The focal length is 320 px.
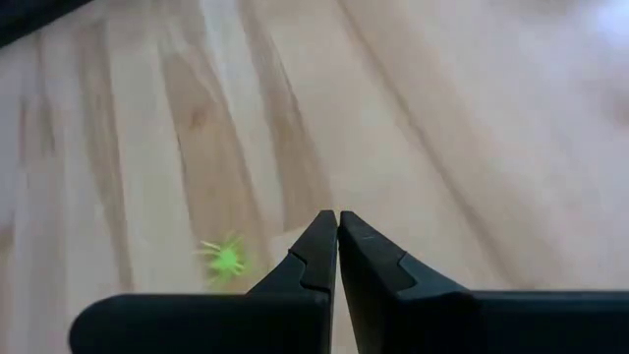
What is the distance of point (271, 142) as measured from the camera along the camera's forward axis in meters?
0.200

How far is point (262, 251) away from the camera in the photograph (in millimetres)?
177

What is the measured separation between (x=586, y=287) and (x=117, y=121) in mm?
298

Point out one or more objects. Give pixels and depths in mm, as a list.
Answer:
- tiny yellow-green spider (226, 258): 181 mm

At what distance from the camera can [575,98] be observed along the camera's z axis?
16.5cm

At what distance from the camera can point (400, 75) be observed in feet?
0.638

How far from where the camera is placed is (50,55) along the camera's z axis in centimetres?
29.2

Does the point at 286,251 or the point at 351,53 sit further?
the point at 351,53

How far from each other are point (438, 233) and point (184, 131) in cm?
17.3

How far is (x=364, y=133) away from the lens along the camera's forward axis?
187mm

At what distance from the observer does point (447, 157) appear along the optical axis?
170 mm

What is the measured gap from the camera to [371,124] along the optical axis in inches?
7.39

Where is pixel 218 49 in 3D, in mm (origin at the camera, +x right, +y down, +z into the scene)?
(-70, -95, 240)

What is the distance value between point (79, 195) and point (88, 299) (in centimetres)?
7.4

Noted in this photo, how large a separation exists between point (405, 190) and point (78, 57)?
0.985 feet

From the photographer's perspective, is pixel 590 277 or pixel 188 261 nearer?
pixel 590 277

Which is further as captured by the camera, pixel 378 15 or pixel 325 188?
pixel 378 15

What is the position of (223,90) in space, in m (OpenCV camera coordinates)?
(-0.062, -0.060, 0.224)
